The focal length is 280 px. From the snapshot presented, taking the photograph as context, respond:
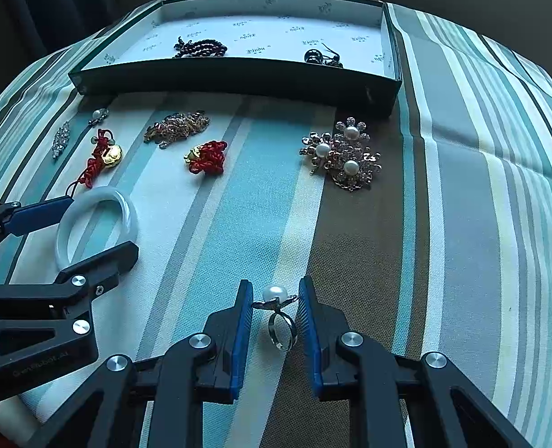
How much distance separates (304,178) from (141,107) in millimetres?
164

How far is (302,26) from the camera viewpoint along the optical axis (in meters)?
0.267

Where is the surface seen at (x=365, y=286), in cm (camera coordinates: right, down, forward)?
(4.5, 3.2, 13.2)

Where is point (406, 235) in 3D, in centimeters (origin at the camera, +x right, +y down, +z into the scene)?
(7.3, 0.7, 14.3)

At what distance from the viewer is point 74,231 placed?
15.6 centimetres

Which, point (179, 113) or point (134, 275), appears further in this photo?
point (179, 113)

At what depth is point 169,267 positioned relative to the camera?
143mm

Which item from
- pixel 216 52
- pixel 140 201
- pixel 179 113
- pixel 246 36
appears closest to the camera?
pixel 140 201

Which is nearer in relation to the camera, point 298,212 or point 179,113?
point 298,212

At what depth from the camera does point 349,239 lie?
0.144 m

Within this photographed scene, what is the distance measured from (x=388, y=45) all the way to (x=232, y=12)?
229 millimetres

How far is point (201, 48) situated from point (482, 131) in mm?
285

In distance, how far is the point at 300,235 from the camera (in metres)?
0.147

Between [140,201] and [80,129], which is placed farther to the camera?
[80,129]

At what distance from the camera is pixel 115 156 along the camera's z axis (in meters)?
0.177

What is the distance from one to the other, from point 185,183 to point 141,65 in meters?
0.127

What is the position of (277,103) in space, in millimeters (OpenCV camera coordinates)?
(1, -92, 197)

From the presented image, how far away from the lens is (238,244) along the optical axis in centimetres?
14.7

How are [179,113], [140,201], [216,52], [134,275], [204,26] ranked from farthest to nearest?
[204,26]
[216,52]
[179,113]
[140,201]
[134,275]

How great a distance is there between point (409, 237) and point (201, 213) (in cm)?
12.0

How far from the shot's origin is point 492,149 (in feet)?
0.561

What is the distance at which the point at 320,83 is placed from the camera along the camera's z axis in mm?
177

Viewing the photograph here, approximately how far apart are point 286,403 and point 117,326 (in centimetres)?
9.8
